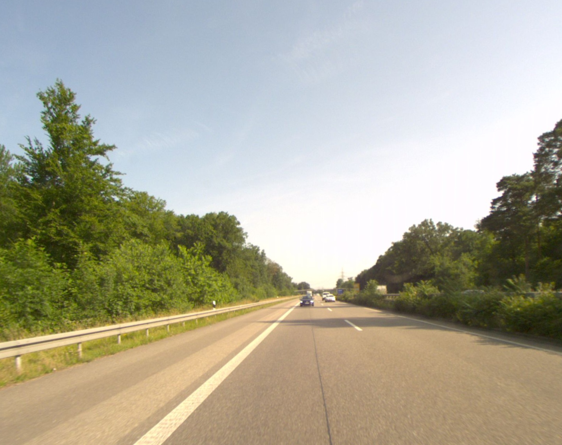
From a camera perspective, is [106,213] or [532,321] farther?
[106,213]

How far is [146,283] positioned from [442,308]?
1630 cm

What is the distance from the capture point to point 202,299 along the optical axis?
30.1 metres

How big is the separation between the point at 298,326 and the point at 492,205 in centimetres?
5435

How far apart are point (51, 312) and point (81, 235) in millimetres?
10425

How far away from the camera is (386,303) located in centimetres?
3139

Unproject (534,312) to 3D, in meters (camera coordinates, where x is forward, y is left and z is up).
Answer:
(10.09, -7.79, -2.71)

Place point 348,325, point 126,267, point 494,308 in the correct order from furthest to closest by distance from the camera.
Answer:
point 126,267 > point 348,325 > point 494,308

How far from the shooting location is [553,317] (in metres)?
9.06

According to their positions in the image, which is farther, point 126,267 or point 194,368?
point 126,267

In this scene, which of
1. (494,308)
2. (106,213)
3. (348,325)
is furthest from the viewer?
(106,213)

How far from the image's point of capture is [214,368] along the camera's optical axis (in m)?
7.92

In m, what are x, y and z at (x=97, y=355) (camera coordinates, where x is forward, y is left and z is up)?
(9.58, 5.02, -3.67)

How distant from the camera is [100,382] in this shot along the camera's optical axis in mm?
7000

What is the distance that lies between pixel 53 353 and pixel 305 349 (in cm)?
630

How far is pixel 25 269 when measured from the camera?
1423 cm

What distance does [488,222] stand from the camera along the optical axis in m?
55.5

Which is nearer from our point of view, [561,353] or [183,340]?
[561,353]

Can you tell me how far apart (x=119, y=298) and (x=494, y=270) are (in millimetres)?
64297

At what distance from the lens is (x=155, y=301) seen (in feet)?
65.9

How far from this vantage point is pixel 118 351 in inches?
416

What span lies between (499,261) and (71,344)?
69.0 m

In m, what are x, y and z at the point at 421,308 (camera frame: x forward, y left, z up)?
(20.22, -8.44, -5.08)
